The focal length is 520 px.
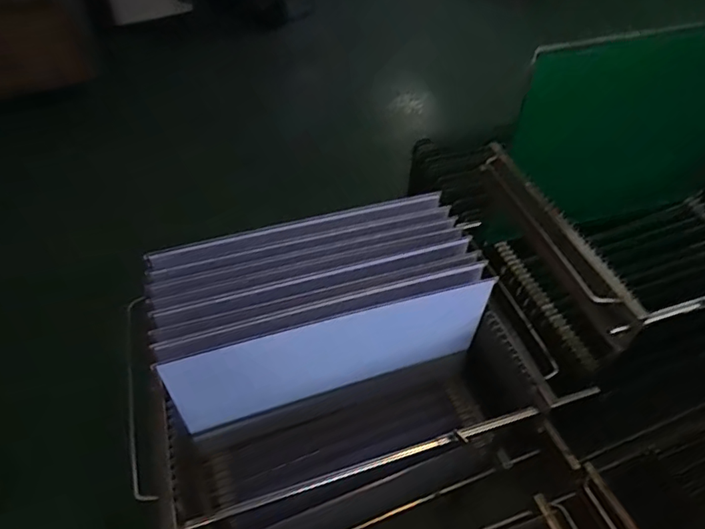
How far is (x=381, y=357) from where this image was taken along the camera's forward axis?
81.7cm

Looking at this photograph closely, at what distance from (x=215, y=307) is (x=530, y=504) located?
657 millimetres

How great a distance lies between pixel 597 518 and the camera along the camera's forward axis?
88.1 centimetres

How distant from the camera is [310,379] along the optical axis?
79.4 centimetres

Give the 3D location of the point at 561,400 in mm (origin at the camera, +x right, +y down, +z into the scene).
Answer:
(302, 197, 740)

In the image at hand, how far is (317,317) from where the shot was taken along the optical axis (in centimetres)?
69.9

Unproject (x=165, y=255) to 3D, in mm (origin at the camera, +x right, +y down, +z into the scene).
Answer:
(-270, -13, 755)

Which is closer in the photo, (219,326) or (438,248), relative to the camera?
(219,326)

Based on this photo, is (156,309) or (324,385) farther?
(324,385)

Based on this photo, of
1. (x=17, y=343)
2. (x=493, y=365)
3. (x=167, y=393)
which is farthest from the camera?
(x=493, y=365)

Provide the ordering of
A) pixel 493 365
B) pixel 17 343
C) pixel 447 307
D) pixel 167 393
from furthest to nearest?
pixel 493 365 > pixel 447 307 > pixel 167 393 > pixel 17 343

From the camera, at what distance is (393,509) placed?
886 mm

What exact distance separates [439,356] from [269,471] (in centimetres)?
33.4

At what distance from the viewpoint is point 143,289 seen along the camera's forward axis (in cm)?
70.5

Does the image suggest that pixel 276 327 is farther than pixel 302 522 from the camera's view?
No

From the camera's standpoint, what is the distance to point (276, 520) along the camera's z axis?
78.6cm

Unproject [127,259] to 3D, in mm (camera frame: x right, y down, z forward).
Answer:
(-322, -7, 750)

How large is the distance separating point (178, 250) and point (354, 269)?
0.847ft

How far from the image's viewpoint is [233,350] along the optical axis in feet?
2.201

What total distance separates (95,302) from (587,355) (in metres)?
0.761

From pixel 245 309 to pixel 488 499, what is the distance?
574mm

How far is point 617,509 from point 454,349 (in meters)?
0.397

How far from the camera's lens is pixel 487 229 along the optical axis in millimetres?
1021
